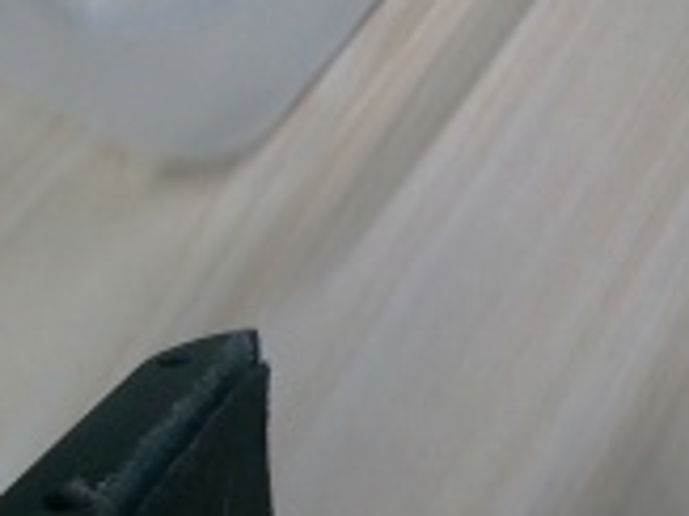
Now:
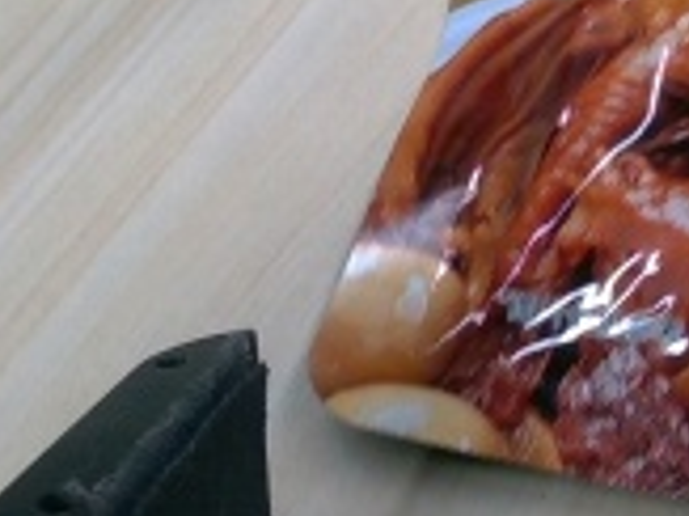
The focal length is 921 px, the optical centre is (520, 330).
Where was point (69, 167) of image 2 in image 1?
hidden
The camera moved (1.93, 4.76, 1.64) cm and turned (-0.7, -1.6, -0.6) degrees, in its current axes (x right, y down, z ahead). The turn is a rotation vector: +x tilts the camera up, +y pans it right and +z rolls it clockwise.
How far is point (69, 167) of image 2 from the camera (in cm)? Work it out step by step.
Match in image 1: hidden, so can't triangulate
Depth by eye ≈ 15.0 cm
